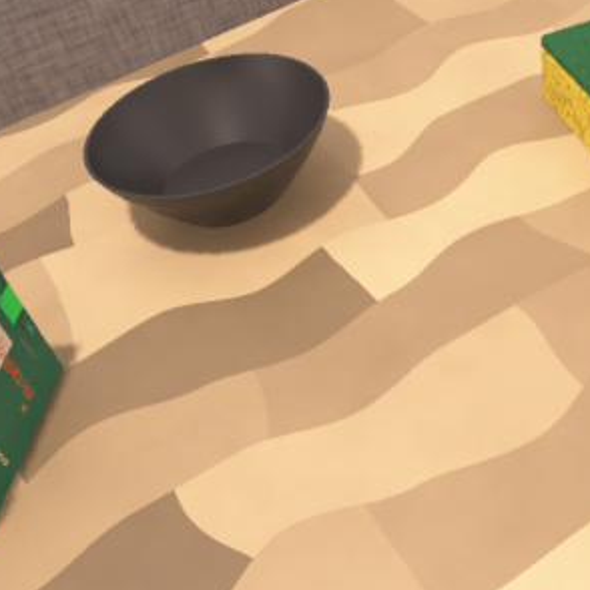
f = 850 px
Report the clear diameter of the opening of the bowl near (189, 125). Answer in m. 0.137 m.
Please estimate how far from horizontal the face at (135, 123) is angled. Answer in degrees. 56 deg.
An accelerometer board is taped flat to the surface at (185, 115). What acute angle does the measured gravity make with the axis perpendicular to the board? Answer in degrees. 52 deg.
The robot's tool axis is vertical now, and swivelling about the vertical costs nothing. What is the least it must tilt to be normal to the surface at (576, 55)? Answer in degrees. 1 deg.
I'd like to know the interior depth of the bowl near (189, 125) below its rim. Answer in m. 0.041 m.
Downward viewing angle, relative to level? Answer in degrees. 41 deg.
